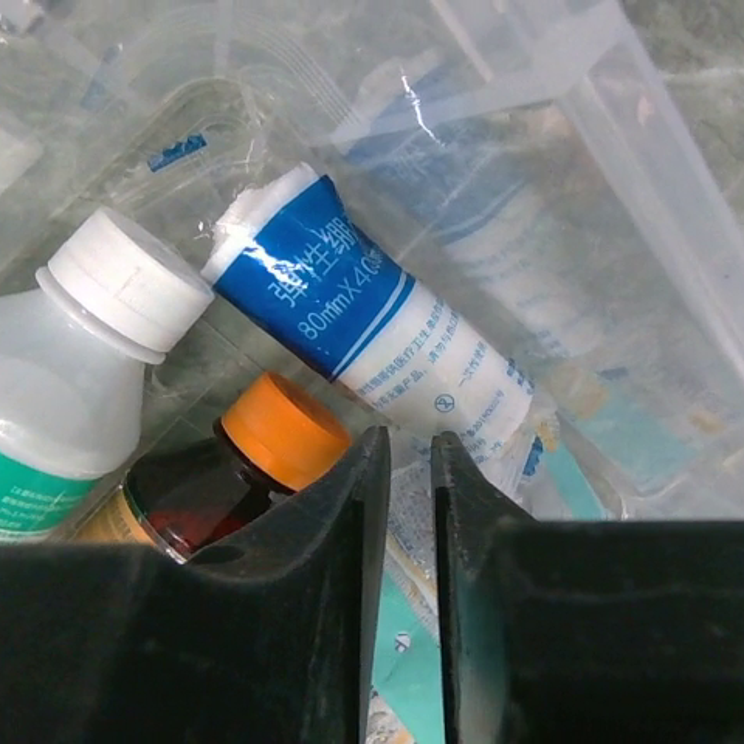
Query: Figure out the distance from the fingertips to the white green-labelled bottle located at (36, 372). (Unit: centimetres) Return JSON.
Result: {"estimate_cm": 8.2}
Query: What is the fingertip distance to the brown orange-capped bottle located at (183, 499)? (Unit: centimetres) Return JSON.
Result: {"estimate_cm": 5.6}
